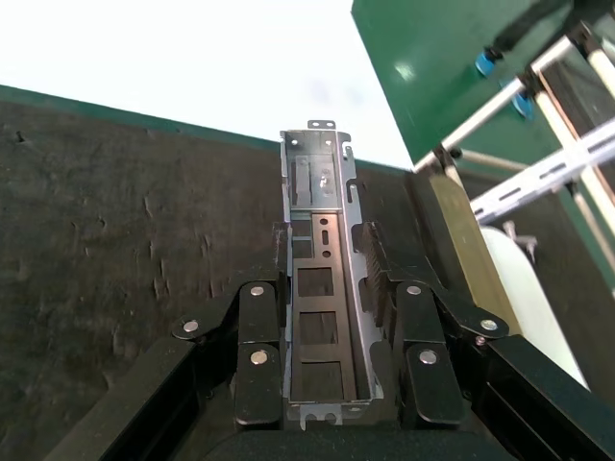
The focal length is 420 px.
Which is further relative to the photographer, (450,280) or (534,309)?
(534,309)

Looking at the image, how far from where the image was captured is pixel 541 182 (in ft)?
1.416

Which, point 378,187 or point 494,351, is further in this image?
point 378,187

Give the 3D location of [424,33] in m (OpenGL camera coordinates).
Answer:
(0.710, 1.203, -2.556)

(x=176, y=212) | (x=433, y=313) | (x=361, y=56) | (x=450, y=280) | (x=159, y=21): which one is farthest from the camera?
(x=361, y=56)

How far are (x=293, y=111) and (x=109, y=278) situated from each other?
13.44 inches

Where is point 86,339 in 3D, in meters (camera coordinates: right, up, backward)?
(-0.089, -0.044, -0.166)

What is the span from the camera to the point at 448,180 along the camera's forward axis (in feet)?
1.155

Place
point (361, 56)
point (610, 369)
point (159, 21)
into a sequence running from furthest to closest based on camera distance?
point (610, 369) → point (361, 56) → point (159, 21)

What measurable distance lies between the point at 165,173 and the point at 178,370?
0.154 m

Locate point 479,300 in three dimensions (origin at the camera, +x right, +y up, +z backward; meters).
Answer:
(0.122, -0.050, -0.298)

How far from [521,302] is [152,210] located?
35.1cm

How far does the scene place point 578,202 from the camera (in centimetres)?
144.6

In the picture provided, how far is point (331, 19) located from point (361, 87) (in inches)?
4.85

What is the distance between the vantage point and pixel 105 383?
162mm

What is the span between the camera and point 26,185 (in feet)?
0.600

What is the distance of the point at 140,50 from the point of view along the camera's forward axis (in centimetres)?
37.1

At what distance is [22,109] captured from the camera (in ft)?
0.654

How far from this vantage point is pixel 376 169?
324 millimetres

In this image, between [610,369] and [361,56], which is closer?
[361,56]

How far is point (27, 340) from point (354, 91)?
0.504m

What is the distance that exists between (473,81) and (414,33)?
19.46 inches

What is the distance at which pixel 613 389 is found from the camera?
1085mm
